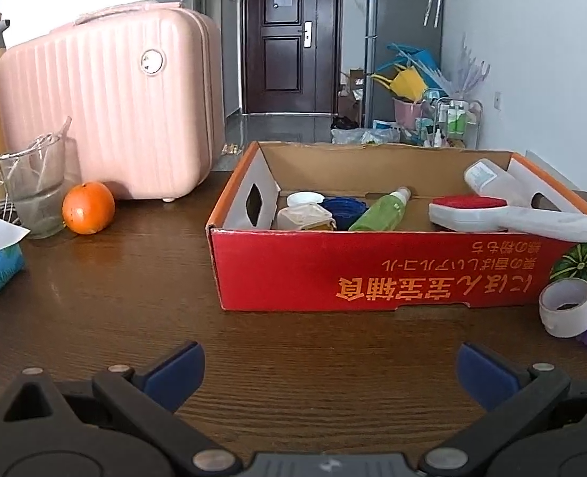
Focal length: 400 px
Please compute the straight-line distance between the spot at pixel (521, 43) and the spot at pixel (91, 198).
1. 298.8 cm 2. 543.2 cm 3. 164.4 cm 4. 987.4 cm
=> 3. 164.4 cm
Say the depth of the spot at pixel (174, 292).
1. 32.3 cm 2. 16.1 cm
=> 1. 32.3 cm
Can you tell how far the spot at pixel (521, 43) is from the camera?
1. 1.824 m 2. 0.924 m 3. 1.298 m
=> 3. 1.298 m
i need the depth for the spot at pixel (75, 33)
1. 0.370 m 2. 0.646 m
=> 1. 0.370 m
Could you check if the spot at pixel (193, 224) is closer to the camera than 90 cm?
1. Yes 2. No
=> 1. Yes
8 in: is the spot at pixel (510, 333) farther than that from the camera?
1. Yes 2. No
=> 1. Yes
